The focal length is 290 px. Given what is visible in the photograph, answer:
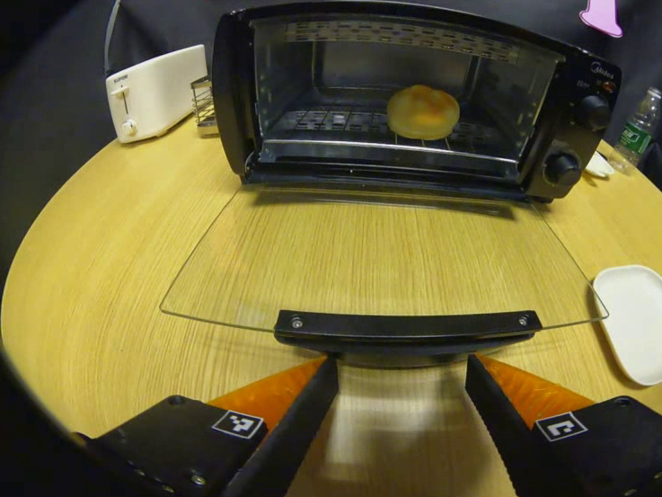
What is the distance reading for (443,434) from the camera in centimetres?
11.3

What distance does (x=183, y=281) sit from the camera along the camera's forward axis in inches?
7.60

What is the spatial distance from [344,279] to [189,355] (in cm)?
12.0

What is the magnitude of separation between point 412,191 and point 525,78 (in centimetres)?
15.3

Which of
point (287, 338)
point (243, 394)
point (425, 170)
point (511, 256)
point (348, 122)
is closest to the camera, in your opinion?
point (243, 394)

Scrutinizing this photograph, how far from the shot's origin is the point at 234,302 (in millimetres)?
180

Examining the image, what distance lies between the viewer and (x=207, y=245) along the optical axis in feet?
0.708

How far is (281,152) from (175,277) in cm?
14.2

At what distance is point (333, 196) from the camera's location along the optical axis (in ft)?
0.802

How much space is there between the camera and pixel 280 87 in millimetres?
234

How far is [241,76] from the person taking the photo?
0.174 metres

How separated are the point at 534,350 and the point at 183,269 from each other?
253 mm

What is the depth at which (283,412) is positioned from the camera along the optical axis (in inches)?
3.69

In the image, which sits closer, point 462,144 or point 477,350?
point 477,350

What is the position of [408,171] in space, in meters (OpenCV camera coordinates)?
(0.059, -0.070, 0.214)

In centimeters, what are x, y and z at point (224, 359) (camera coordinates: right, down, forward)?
(-6.9, 7.3, 15.4)

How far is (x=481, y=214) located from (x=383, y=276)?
11.2 centimetres

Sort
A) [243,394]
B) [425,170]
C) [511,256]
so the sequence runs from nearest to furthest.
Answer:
[243,394]
[511,256]
[425,170]

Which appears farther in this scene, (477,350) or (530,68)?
(530,68)

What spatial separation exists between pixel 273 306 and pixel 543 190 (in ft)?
0.786

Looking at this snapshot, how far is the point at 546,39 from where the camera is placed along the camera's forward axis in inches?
4.09

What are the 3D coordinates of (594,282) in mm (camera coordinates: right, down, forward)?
(197, 34, 150)

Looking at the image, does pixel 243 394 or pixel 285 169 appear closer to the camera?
pixel 243 394
